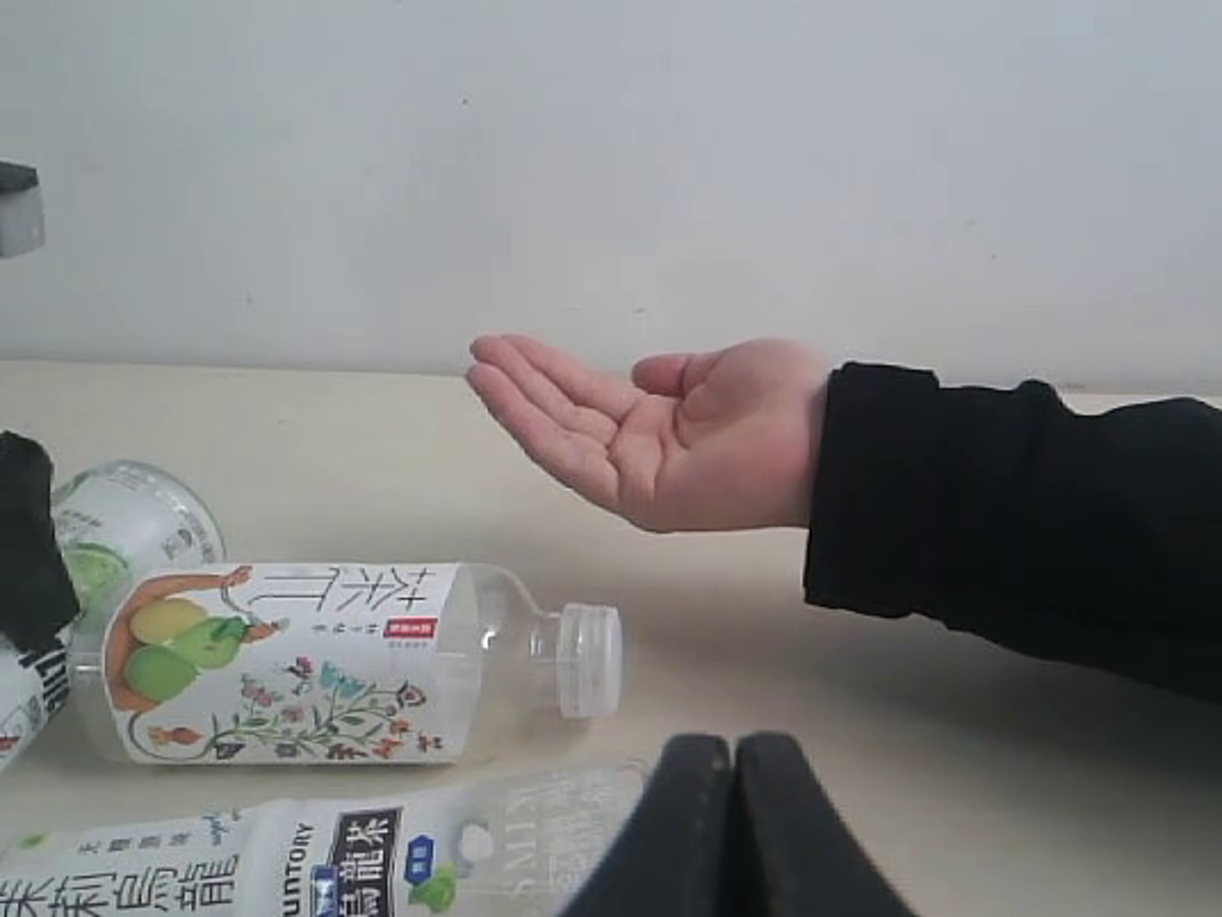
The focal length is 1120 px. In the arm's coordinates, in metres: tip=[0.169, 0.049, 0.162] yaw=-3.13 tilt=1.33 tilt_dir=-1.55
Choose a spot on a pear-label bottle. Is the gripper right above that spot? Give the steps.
Pear-label bottle: at (297, 662)
Going straight down, the gripper lands: below the picture
Gap right in the picture ≈ -0.144 m
Gap up in the picture ≈ 0.197 m
Picture right, in the arm's axes = (cos(yaw), sin(yaw)) = (cos(-3.13), sin(-3.13)) = (-1.000, -0.012)
Picture up, in the arm's axes = (-sin(yaw), cos(yaw)) = (0.012, -1.000)
Move = gap right × picture right + gap up × picture up = -0.144 × (-1.000, -0.012) + 0.197 × (0.012, -1.000) = (0.146, -0.195) m
Target = tip + move = (0.169, 0.049) + (0.146, -0.195) = (0.315, -0.146) m
Distance to move = √(0.146² + (-0.195)²) = 0.244 m
Lined up (within 0.02 m)? 0.244 ≥ 0.02, so no
